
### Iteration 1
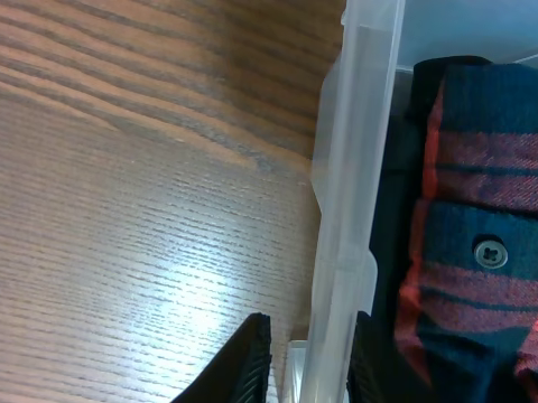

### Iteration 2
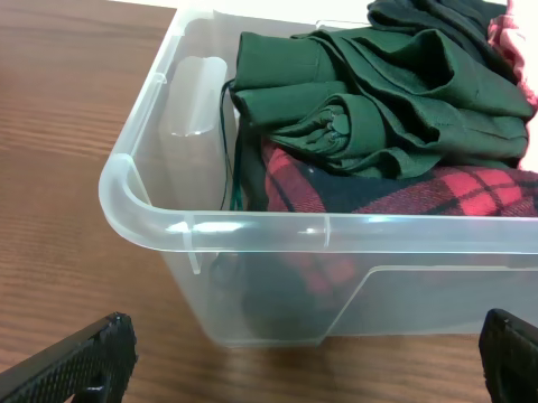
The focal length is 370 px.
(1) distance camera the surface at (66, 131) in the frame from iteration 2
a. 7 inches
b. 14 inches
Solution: b
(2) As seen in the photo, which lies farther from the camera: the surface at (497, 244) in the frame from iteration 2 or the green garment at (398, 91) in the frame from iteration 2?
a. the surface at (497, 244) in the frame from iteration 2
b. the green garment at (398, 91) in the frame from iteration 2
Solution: b
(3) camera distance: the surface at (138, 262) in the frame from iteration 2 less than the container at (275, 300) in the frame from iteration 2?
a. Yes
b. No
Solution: b
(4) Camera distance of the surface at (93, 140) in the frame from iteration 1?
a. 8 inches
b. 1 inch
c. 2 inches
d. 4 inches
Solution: a
